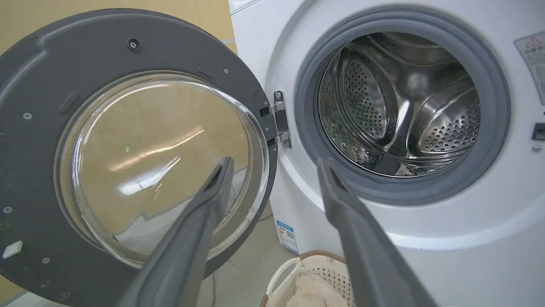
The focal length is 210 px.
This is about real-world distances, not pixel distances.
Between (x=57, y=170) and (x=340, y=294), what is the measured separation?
2.032 ft

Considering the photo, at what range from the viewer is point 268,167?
1.631 ft

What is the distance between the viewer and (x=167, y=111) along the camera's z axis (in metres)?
0.361

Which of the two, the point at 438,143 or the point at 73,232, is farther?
the point at 438,143

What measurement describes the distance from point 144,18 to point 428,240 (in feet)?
2.005

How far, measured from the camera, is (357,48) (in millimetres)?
684

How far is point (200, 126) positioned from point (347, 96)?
58.8 cm

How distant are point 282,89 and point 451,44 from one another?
0.992ft

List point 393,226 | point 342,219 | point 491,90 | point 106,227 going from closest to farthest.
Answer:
point 342,219 < point 491,90 < point 106,227 < point 393,226

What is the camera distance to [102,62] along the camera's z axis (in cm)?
30.0

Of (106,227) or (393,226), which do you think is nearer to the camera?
(106,227)

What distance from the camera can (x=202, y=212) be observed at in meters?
0.078

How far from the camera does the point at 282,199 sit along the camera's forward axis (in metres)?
0.617

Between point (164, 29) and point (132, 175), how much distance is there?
24.8cm

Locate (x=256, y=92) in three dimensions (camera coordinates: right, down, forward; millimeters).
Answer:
(-32, -128, 444)

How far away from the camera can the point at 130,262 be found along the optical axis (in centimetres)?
36.6

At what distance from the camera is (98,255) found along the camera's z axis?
34.7cm

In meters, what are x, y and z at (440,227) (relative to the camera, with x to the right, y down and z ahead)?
(0.294, 0.129, 0.353)

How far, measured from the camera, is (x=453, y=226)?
0.337 meters

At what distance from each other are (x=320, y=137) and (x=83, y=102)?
1.497ft

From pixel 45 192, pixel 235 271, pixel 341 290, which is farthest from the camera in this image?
pixel 235 271

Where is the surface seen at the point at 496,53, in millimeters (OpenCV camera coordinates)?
(267, -118, 230)

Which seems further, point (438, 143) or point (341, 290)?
point (438, 143)
